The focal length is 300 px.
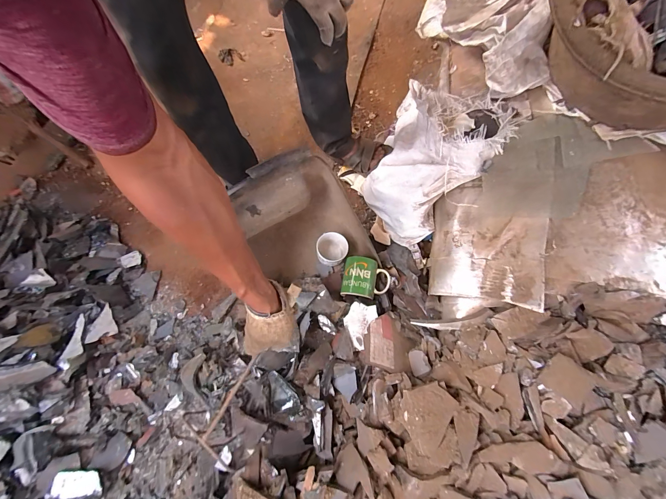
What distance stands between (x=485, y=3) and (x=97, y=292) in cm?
124.5

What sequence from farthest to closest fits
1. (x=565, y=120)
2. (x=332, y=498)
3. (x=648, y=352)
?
(x=565, y=120) → (x=648, y=352) → (x=332, y=498)

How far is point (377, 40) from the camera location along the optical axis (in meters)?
1.093

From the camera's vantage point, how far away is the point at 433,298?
0.719 metres

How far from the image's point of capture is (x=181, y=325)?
764 millimetres

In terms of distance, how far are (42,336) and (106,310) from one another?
121 mm

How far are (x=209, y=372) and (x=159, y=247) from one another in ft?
1.273

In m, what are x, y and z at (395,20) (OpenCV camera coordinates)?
(0.236, -0.874, 1.130)

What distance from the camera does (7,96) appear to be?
849 millimetres

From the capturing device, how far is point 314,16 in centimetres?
48.5

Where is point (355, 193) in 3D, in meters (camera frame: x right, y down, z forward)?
(0.067, -0.168, 0.892)

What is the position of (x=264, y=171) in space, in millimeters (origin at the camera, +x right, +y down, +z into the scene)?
(-140, -157, 602)

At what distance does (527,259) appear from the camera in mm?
621

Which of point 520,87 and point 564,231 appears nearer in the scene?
point 564,231

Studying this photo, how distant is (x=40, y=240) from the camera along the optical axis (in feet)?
2.539

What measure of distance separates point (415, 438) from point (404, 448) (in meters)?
0.034

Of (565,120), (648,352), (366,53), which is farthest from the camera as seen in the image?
(366,53)

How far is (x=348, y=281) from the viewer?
28.55 inches

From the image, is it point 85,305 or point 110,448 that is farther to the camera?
point 85,305

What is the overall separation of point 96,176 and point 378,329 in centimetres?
91.6

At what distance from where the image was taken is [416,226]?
0.758m

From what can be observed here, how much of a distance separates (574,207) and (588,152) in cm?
15.4

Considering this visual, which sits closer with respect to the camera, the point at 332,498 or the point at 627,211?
the point at 332,498
